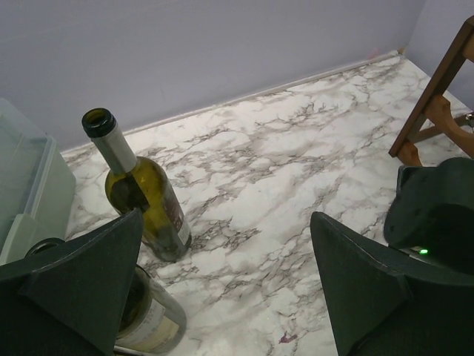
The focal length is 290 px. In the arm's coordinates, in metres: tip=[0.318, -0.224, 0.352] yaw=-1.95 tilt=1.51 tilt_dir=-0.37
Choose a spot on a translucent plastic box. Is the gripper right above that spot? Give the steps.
Translucent plastic box: pixel (37, 179)
Spot straight below the gripper: (241, 332)
Error right in the image ≈ -0.313 m
Error up in the image ≈ 0.193 m
Image right, in the arm's axes = (cos(yaw), sin(yaw)) = (cos(-1.95), sin(-1.95)) = (-0.370, -0.929)
Image up, in the arm's axes = (-sin(yaw), cos(yaw)) = (0.929, -0.370)
Move = error right × image right + error up × image up = -0.313 × (-0.370, -0.929) + 0.193 × (0.929, -0.370) = (0.295, 0.219) m
New position = tip + move = (0.318, -0.224) + (0.295, 0.219) = (0.613, -0.005) m
Distance to move = √(0.295² + 0.219²) = 0.367 m
Lined up (within 0.02 m)? 0.367 ≥ 0.02, so no
